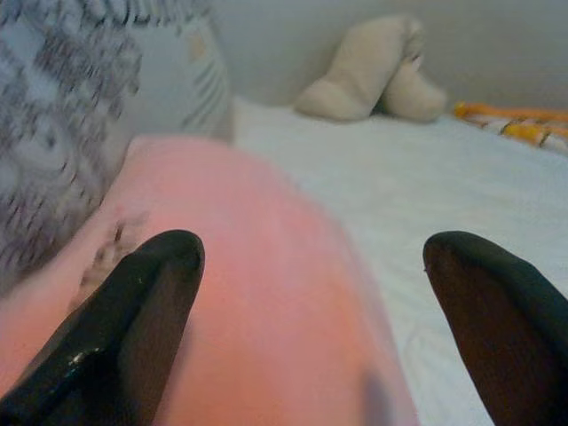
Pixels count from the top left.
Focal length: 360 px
Depth check: is the point at <62, 68> in front of the point at <117, 330> from the camera's point of view? Write 1 for yes and 0 for no. -> 0
What's the as-the-crow-flies distance from the point at <117, 330> to the point at <534, 364> (centimeters)? -> About 7.2 centimetres apart.
From the camera, how far is the point at <532, 293> (centimeters)? -> Somewhere near 6.8 centimetres.
So how far away from us is the point at <155, 408> in this picture (centimeters)? -> 7.4 centimetres or so.
Report the depth value at the point at <528, 152>. I need it in centimeters. -> Estimated at 94.6 centimetres.
Between the point at <534, 364> and the point at <59, 27>, which is nearer the lens? -> It's the point at <534, 364>.
In the actual world, the point at <528, 152> is how far from the point at <62, 68> (centimeters)? -> It's about 105.2 centimetres.
